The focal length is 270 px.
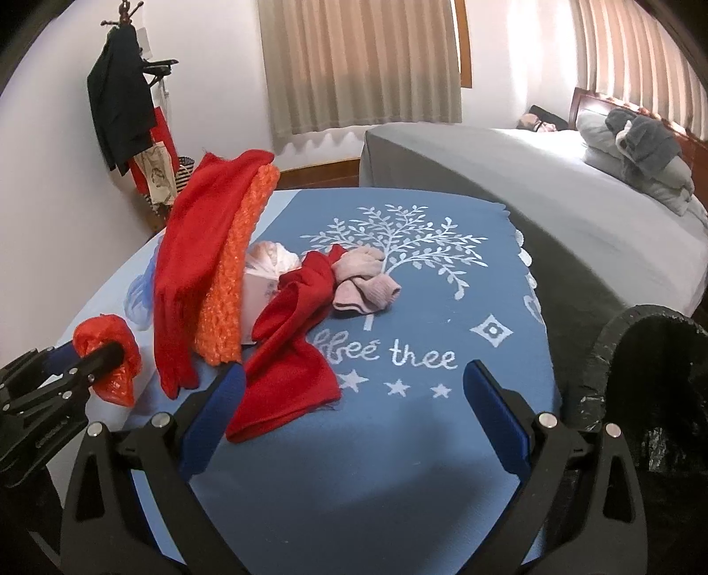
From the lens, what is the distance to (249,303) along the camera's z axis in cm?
17.7

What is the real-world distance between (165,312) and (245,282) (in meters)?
0.06

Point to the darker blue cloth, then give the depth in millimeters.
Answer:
(398, 442), 133 millimeters

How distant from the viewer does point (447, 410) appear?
0.14m

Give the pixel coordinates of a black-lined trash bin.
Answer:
(655, 398)

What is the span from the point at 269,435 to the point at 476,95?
270.2 centimetres

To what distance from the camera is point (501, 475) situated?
10.6 centimetres

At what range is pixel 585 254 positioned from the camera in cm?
35.3

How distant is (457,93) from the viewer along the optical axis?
1.66m

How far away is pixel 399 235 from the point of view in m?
0.30

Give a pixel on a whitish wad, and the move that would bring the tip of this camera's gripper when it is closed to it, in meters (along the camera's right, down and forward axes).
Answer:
(272, 261), offset (-0.070, -0.060, 0.088)

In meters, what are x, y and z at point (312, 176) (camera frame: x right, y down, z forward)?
(-0.339, -0.901, 1.990)

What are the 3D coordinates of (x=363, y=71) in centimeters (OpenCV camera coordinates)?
(5.3, -157.0, 148.0)

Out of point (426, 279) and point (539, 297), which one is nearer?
point (426, 279)

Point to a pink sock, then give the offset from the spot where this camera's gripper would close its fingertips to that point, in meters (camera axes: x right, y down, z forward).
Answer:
(363, 283), offset (0.005, -0.041, 0.069)

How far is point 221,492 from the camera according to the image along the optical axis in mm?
110

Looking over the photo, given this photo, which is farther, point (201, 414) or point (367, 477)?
point (367, 477)

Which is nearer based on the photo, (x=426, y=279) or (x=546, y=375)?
(x=546, y=375)

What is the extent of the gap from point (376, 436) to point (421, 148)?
105.5 centimetres

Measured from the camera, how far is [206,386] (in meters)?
0.17

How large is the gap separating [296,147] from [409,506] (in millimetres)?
2157
